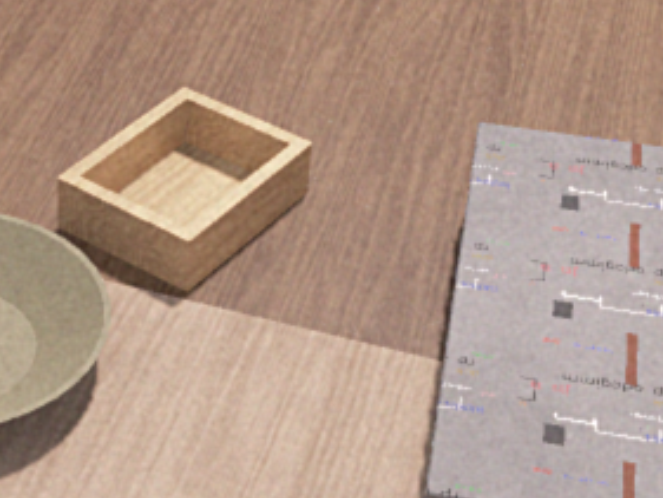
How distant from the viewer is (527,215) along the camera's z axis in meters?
0.803

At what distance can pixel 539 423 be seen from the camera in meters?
0.703

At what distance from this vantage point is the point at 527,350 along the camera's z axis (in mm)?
735

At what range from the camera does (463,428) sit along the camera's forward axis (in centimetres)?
69.8

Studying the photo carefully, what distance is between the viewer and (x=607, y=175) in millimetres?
831

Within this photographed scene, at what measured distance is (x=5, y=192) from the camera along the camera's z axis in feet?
2.873
